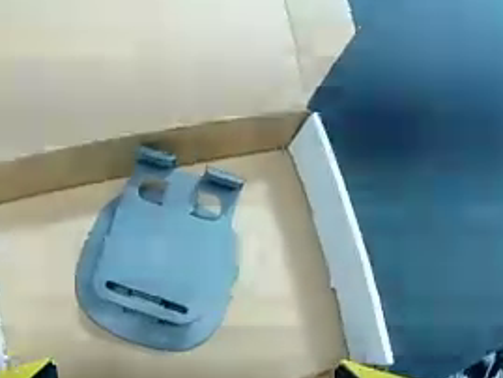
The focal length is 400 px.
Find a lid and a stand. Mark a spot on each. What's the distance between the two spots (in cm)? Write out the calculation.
Lid: at (122, 14), depth ≈ 18.8 cm
Stand: at (158, 274), depth ≈ 19.0 cm
Gap across the image ≈ 13.9 cm
Depth gap = 19.0 − 18.8 = 0.2 cm
Straight-line distance = √(gap across the image² + depth gap²) = √(13.9² + 0.2²) = 13.9 cm
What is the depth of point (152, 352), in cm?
19.8
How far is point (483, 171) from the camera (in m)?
0.251
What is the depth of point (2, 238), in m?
0.205
